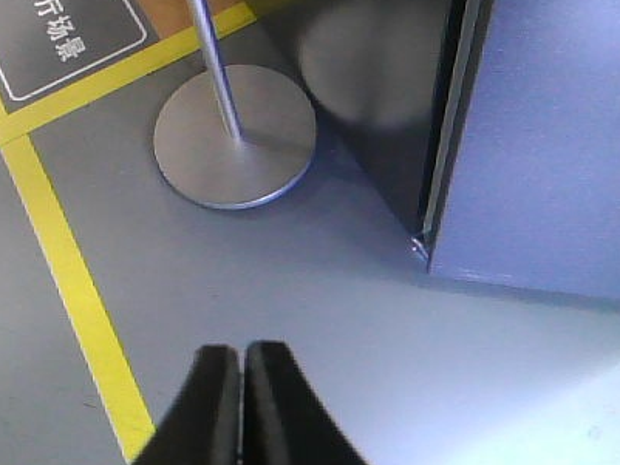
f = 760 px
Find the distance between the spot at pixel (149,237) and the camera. 46.6 inches
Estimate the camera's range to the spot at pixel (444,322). 43.6 inches
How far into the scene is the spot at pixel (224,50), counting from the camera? 51.9 inches
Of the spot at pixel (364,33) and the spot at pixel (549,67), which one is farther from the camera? the spot at pixel (364,33)
